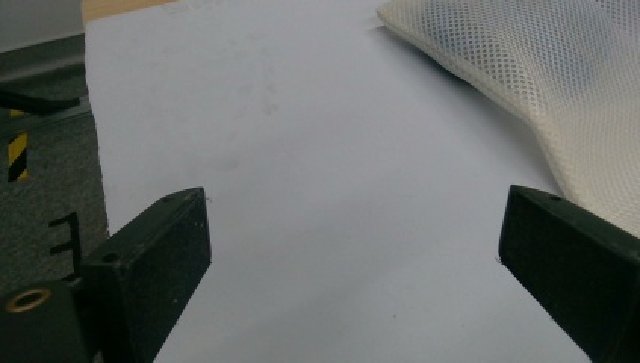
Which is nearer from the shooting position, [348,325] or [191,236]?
[191,236]

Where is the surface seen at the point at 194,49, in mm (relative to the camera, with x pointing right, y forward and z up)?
(-109, 285, 115)

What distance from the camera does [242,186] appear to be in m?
0.21

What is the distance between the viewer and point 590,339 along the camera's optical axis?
0.07m

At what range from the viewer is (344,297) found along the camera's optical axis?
17.1cm

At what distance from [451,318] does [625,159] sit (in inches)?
6.42

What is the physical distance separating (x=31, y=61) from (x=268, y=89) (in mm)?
1458

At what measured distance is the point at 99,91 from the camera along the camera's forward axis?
0.26 metres

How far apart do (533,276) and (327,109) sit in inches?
7.24

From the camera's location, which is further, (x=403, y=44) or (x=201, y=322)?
(x=403, y=44)

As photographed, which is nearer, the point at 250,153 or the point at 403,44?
the point at 250,153

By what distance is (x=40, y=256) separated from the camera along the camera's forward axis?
2.723ft

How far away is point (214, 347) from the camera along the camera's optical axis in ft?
0.52

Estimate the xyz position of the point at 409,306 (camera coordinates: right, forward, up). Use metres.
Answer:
(0.046, 0.168, -0.064)

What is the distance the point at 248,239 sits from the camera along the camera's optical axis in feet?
0.62

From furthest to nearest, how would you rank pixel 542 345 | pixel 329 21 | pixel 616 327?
1. pixel 329 21
2. pixel 542 345
3. pixel 616 327

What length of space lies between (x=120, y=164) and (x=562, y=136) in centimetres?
28.1

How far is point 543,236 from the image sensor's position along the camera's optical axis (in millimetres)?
80

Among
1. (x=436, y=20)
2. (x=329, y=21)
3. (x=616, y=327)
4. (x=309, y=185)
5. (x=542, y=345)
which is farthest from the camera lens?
(x=329, y=21)

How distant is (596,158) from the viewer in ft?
0.69

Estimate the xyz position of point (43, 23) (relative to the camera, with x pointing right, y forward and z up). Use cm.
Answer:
(-99.5, 117.2, 56.8)

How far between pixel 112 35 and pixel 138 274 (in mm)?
320

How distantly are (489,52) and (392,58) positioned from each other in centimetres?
7.7
